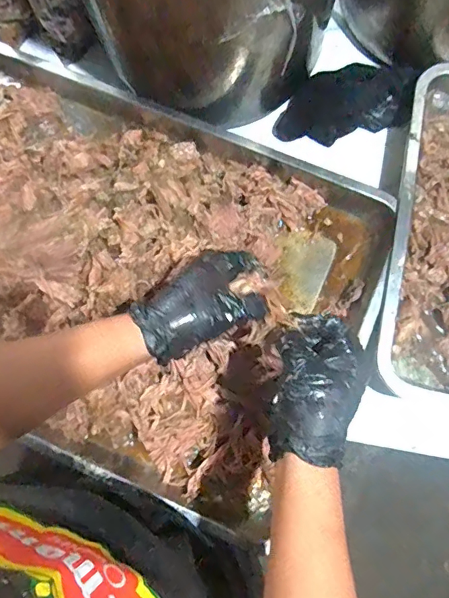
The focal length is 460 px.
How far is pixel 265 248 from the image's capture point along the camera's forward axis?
50.8 cm

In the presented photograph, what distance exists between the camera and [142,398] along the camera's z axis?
43.2 centimetres

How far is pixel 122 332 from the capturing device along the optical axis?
32.8 centimetres

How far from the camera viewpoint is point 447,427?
0.484 metres

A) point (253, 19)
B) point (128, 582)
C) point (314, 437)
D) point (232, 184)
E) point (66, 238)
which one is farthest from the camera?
point (232, 184)

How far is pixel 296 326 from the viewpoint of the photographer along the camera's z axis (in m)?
0.373

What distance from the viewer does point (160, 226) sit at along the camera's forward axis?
0.462 m

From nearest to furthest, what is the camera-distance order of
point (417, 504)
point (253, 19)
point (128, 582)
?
point (128, 582) → point (253, 19) → point (417, 504)

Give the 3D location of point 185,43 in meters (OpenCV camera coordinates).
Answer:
(-0.036, -0.236, 0.420)

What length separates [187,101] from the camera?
48.7cm

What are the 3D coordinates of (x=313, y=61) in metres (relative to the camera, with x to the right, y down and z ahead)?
(0.105, -0.279, 0.535)

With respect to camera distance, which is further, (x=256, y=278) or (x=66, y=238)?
(x=66, y=238)

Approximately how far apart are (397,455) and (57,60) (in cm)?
106.3

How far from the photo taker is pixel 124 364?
13.05 inches

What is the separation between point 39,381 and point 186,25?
32.4 cm

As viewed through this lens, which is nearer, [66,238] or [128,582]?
[128,582]

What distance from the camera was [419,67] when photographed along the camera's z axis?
1.767 feet

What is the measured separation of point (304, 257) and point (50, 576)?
404 millimetres

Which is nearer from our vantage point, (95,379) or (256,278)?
(95,379)

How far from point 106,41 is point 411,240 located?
0.389 meters

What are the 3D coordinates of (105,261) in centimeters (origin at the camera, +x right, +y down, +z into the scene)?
(-11.7, -3.7, 45.0)

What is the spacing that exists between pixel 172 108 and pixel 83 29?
0.591 ft

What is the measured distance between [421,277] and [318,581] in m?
0.342
